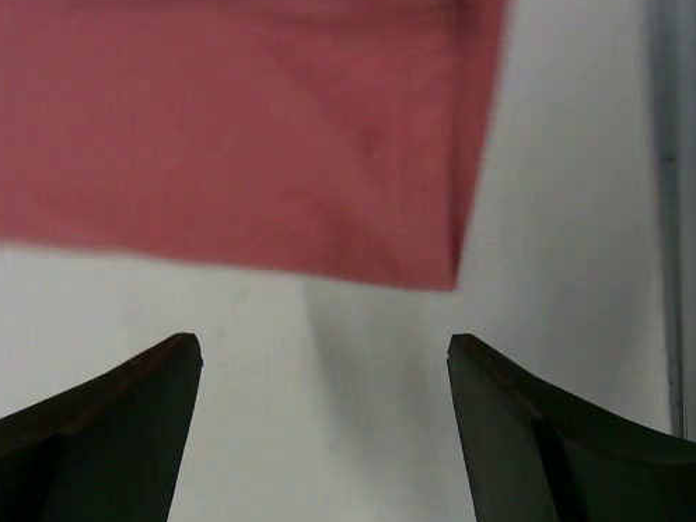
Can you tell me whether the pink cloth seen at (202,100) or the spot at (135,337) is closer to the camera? pink cloth seen at (202,100)
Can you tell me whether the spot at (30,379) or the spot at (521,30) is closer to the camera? spot at (521,30)
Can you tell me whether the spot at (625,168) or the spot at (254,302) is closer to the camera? spot at (625,168)
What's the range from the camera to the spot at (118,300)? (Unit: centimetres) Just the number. 24.0
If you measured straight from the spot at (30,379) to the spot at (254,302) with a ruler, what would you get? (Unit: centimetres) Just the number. 12.8
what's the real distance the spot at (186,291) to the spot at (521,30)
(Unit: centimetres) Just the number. 16.3
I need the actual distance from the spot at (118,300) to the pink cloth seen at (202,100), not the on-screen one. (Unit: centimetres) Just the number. 9.8
